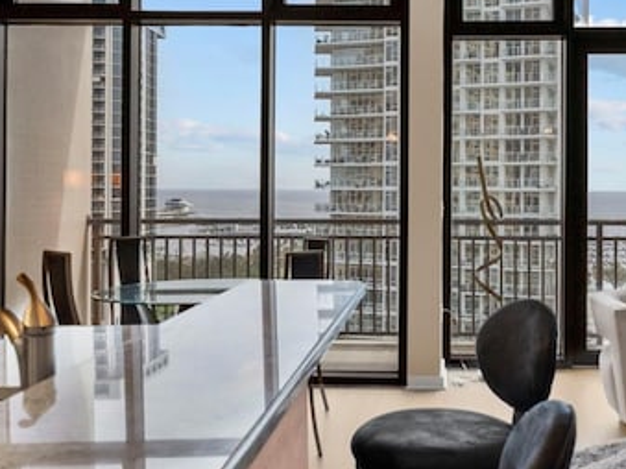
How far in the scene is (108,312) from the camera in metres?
6.47

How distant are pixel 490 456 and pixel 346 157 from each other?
4.05m

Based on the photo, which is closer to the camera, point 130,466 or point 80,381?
point 130,466

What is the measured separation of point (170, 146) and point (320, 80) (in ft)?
3.72

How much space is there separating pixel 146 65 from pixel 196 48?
1.22ft

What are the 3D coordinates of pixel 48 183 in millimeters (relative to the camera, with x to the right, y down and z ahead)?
(-1857, -368, 6466)

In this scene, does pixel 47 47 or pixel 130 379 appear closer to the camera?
pixel 130 379

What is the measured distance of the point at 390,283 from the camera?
6.19m

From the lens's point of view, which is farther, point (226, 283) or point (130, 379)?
point (226, 283)

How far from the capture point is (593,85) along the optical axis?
6.06 meters

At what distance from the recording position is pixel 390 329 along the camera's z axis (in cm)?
620

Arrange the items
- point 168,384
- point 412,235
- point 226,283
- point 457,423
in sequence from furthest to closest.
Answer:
1. point 412,235
2. point 226,283
3. point 457,423
4. point 168,384

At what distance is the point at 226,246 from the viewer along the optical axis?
248 inches

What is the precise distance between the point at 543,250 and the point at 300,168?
1.91 metres

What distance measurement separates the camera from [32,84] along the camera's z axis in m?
6.42

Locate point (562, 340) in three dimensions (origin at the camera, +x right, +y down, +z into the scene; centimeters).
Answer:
(180, 77, 621)

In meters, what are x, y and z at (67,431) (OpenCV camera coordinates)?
(-0.30, 0.24, 1.15)

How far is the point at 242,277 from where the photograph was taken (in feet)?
20.5

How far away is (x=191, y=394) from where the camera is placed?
1333 mm

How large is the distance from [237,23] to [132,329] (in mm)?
4145

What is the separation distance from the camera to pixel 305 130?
239 inches

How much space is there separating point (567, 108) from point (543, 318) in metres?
4.07

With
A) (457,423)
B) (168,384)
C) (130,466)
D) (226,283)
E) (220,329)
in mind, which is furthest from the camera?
(226,283)
